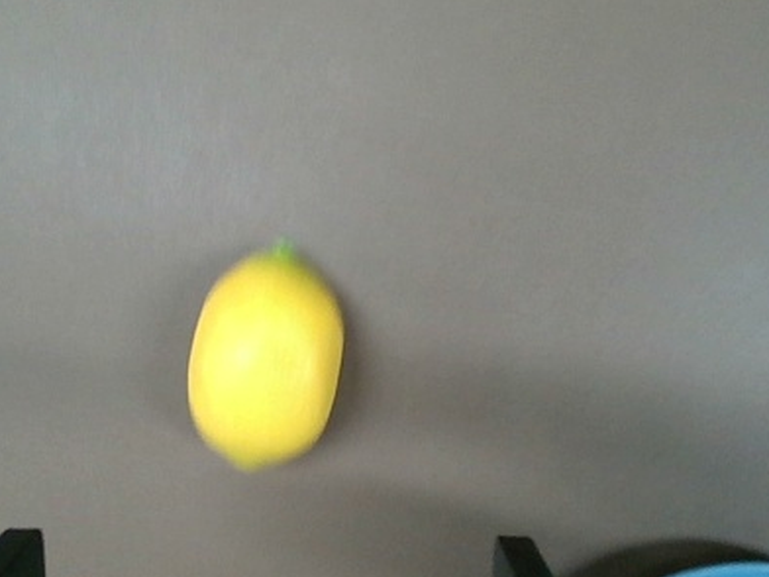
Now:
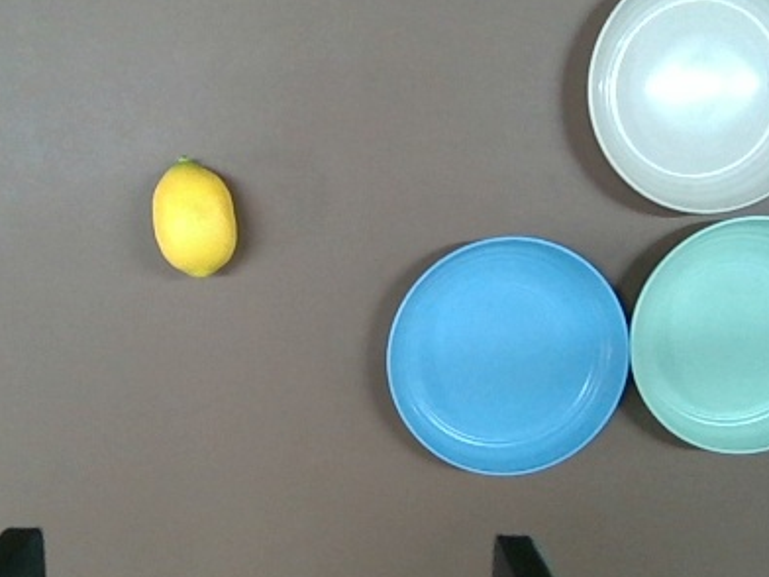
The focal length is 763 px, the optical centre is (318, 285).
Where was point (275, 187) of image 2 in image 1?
[424, 340]
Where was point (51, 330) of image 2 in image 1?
out of view
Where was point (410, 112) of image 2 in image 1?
[699, 291]
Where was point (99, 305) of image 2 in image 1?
[63, 433]
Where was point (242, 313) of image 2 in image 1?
[295, 529]
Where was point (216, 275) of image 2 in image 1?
[274, 453]
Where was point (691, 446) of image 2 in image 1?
out of view
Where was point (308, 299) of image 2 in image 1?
[416, 546]
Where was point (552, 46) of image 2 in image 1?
out of view
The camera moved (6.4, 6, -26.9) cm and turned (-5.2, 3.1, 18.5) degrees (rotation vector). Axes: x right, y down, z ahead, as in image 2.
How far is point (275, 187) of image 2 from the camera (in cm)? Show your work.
In image 1: (424, 340)
Lens distortion: small
Without the rotation = (424, 340) rotated by (5.2, -3.1, -18.5) degrees = (384, 242)
Parallax in x = 384 - 275 = 109 px
Pixels from centre = 384 - 318 = 66 px
Depth = (focal length × move right - pixels from centre × move ahead) / parallax = (763 × 6.4 - 66 × (-26.9)) / 109 = (4883.2 - (-1775.4)) / 109 = 6658.6 / 109 = 61.1 cm
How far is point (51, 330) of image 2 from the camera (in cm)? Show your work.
In image 1: out of view, so can't triangulate
Estimated depth ≈ 63.3 cm
